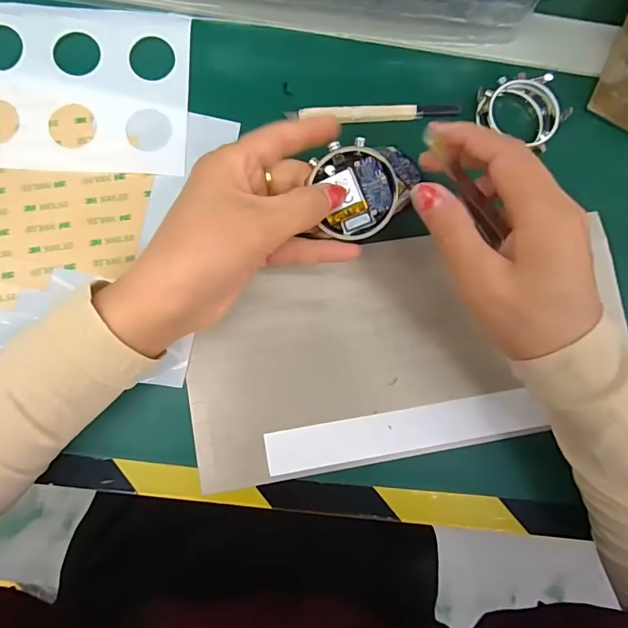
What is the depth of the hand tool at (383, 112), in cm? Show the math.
Edges: (288, 117), (460, 110)
Actual span across the view ≈ 11.2 cm
Span in pixels = √((460 - 288)² + (117 - 110)²) = 172 px
Focal length ≈ 450 px
Depth = focal length · actual span / span in pixels = 450 · 11.2 / 172 = 29.3 cm
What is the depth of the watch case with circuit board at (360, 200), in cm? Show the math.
Edges: (354, 145), (354, 242)
Actual span across the view ≈ 5.0 cm
Span in pixels = 242 - 145 = 97 px
Depth = focal length · actual span / span in pixels = 450 · 5.0 / 97 = 23.2 cm
